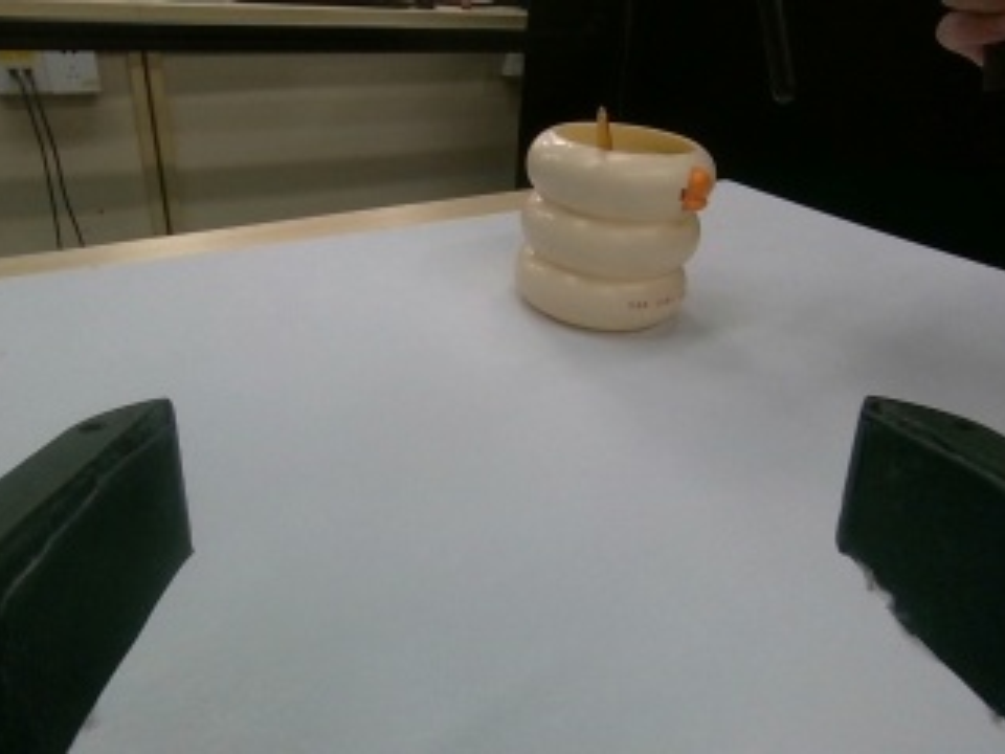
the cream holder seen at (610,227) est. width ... 10 cm
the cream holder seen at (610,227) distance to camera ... 36 cm
